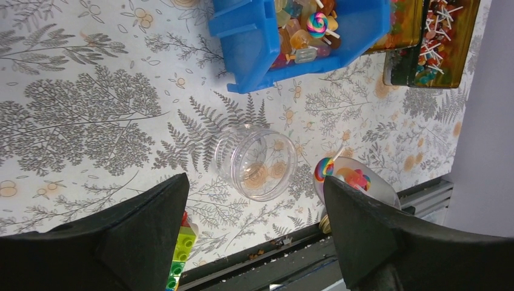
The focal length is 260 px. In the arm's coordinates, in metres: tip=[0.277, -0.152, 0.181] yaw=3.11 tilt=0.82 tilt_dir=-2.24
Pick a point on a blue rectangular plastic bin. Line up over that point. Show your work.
Blue rectangular plastic bin: pixel (243, 22)
Going straight down, the gripper lands at: (173, 132)
Gap right in the picture ≈ 0.040 m
Gap up in the picture ≈ 0.102 m
Picture right, in the arm's axes = (cos(yaw), sin(yaw)) = (cos(3.11), sin(3.11)) = (-1.000, 0.032)
Picture up, in the arm's axes = (-sin(yaw), cos(yaw)) = (-0.032, -1.000)
Move = gap right × picture right + gap up × picture up = 0.040 × (-1.000, 0.032) + 0.102 × (-0.032, -1.000) = (-0.043, -0.101) m
Goal = tip + move = (0.277, -0.152) + (-0.043, -0.101) = (0.234, -0.253) m
Length of the move = √((-0.043)² + (-0.101)²) = 0.110 m
Lined up before moving (within 0.02 m)? 0.110 ≥ 0.02, so no
